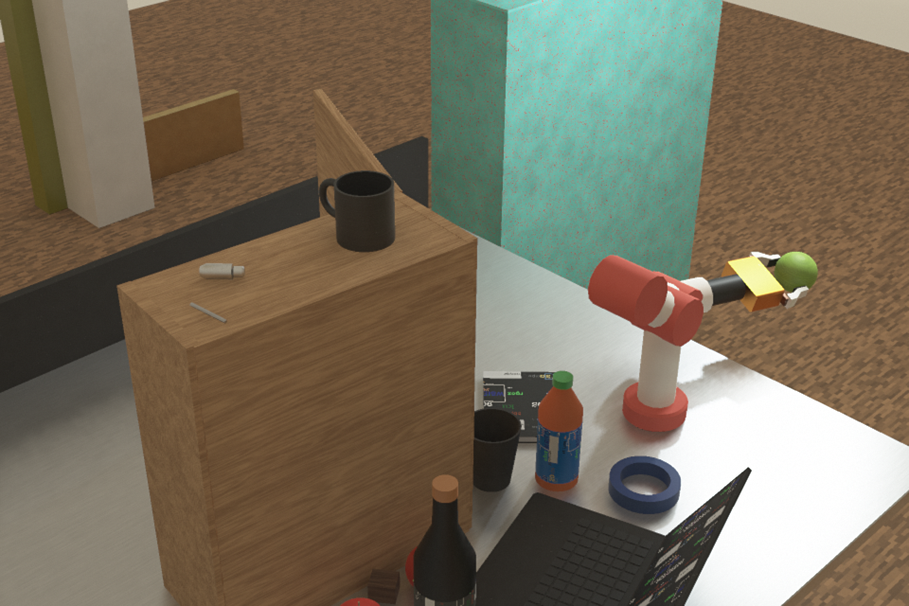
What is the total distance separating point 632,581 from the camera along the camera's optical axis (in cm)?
170.0

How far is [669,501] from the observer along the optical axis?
183.7cm

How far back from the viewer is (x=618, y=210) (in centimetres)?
309.2

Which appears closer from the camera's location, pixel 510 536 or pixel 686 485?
pixel 510 536

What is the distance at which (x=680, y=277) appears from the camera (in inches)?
135.45

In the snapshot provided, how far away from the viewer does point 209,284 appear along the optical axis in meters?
1.457

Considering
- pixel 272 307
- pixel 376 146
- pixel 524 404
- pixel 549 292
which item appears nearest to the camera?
pixel 272 307

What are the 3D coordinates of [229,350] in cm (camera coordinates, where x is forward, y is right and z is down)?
(137.6, -24.9, 5.3)

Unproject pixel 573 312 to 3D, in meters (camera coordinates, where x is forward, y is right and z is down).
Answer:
(2.315, 0.222, 0.019)

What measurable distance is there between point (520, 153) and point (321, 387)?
1345 mm

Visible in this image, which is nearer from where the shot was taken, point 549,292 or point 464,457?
point 464,457

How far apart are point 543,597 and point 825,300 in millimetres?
2529

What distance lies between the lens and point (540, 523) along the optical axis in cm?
180.1

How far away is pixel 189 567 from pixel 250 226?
89.5 centimetres

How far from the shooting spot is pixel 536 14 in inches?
101.85

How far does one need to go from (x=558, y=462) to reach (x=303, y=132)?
3398mm

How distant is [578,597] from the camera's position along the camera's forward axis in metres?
1.674
